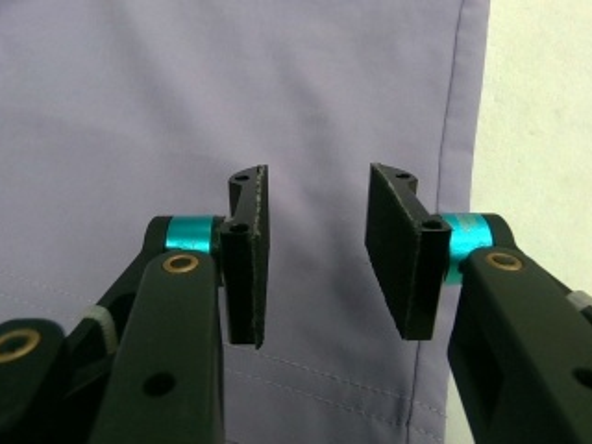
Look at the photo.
Of pixel [328, 328] and pixel [150, 23], the one sitting further away is pixel [150, 23].
Between pixel [493, 407] and pixel [106, 232], the lens is nearest to pixel [493, 407].
From the viewpoint of this photo, pixel [39, 87] is 0.157 m away.
As far as I can tell, pixel [126, 213] is 0.131 m from the camera.
The depth of pixel [530, 261] is 0.076 m.
Taking depth into account, pixel [39, 87] and pixel [126, 213] are 0.074 m apart.
